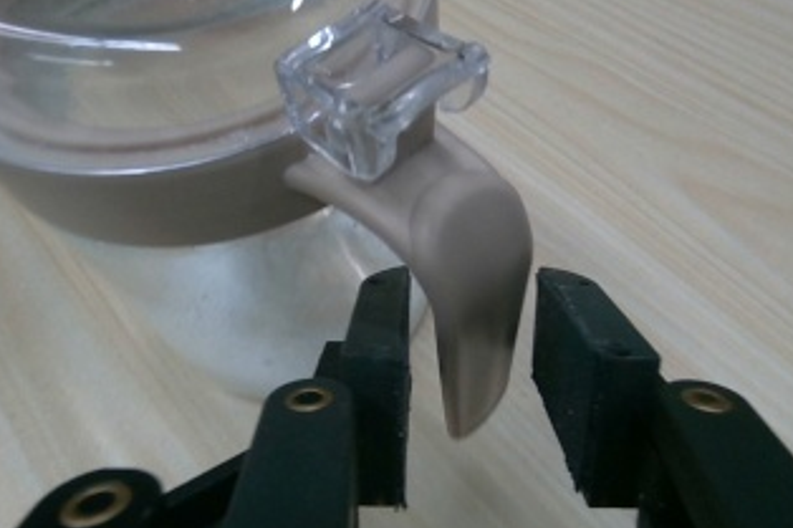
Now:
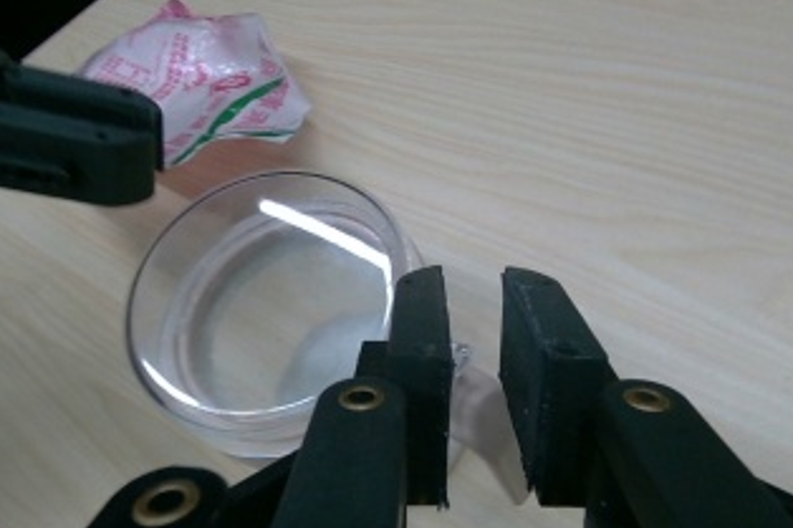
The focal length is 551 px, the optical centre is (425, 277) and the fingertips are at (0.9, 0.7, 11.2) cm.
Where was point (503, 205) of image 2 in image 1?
[549, 87]
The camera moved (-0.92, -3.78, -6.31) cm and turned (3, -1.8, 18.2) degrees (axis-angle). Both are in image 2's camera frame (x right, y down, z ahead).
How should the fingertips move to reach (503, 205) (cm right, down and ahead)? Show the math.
In image 1: (549, 87)
Lens distortion: small
Corrected for the turn = (549, 87) rotated by (-3, 1.8, -18.2) degrees = (504, 86)
Shift in y = 86 − 205 = -119 px
Pixels from centre = 86 − 277 = -191 px
Depth = (focal length × move down − pixels from centre × move ahead) / shift = (551 × (-3.78) − (-191) × (-6.31)) / (-119) = (-2082.78 − 1205.21) / (-119) = -3287.99 / (-119) = 27.6 cm
Right of the camera = (x − centre x) × depth / focal length = (503 − 425) × 27.6 / 551 = 3.9 cm
Down from the camera = (y − centre y) × depth / focal length = (205 − 277) × 27.6 / 551 = -3.6 cm
From the fingertips = (right, down, depth) − fingertips = (3.9, -3.6, 27.6) − (0.9, 0.7, 11.2) = (3.0, -4.3, 16.4) cm
If I closed now, would that point be between the fingertips? no
